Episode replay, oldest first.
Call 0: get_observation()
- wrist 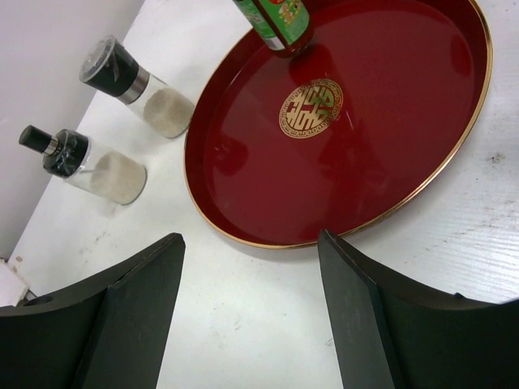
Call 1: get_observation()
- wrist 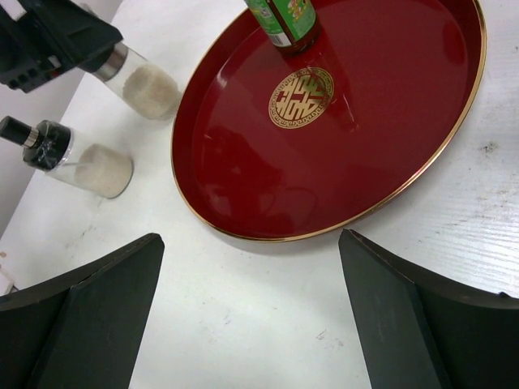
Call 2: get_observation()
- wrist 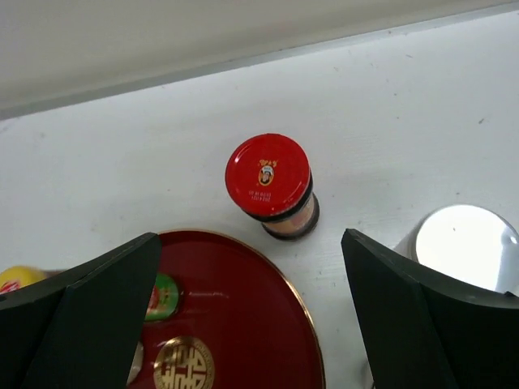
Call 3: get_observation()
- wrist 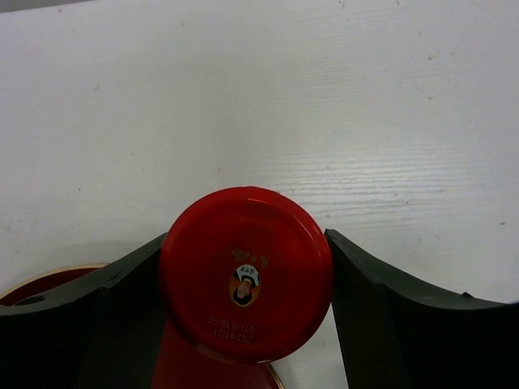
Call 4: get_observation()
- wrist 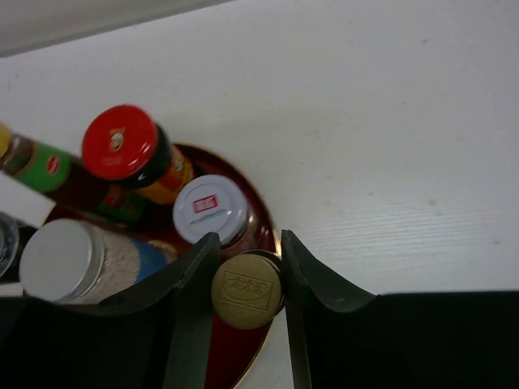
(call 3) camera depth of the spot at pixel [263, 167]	256 mm.
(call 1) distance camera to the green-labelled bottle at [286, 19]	298 mm.
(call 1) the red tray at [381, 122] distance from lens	255 mm.
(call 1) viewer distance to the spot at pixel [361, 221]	241 mm.
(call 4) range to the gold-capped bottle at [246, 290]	104 mm.
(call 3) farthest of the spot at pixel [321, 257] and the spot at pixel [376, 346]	The spot at pixel [321, 257].
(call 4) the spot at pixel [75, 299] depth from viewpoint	215 mm.
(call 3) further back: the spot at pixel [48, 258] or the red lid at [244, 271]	The spot at pixel [48, 258].
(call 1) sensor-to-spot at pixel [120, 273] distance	105 mm.
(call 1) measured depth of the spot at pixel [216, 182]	331 mm.
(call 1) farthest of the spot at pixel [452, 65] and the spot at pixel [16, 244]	The spot at pixel [16, 244].
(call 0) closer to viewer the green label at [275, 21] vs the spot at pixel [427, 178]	The spot at pixel [427, 178].
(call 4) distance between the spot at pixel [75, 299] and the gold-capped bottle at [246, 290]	169 mm.
